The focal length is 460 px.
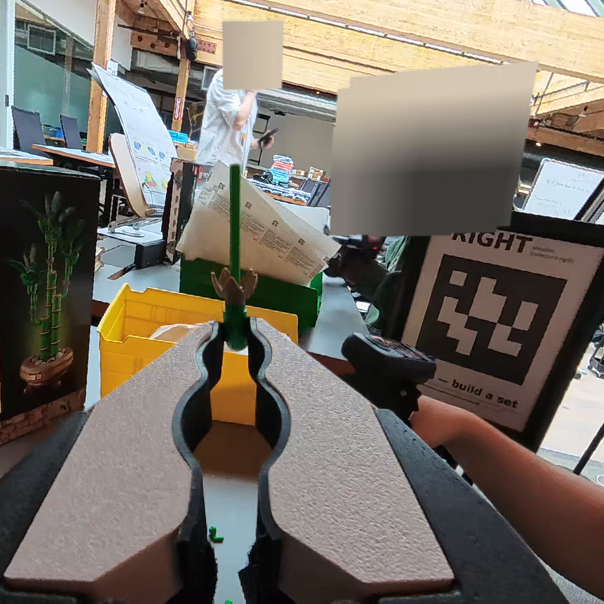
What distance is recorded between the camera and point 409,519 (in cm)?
7.1

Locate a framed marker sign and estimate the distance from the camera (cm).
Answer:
(514, 321), 66.5 cm

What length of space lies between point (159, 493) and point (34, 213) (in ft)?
1.313

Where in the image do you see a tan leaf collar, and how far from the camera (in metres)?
(232, 284), 0.136 metres

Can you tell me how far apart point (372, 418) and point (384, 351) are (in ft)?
1.040

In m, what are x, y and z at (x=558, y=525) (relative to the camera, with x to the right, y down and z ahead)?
(0.239, 0.217, 0.448)

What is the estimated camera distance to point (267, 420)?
10.2 centimetres

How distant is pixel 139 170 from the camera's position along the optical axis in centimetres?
135.5

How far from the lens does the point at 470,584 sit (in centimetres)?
6.3

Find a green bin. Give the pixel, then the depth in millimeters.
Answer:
(284, 298), 898 millimeters

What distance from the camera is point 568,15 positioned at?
19.452 ft

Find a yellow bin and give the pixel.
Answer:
(142,339)

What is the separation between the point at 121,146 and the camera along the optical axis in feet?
4.252

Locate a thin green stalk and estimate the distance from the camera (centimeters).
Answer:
[235,227], 14.0 centimeters

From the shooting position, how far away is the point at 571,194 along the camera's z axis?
3.727 m

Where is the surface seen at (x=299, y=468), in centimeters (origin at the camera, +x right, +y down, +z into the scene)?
(-0.1, 3.0, 7.9)

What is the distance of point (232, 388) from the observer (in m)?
0.547
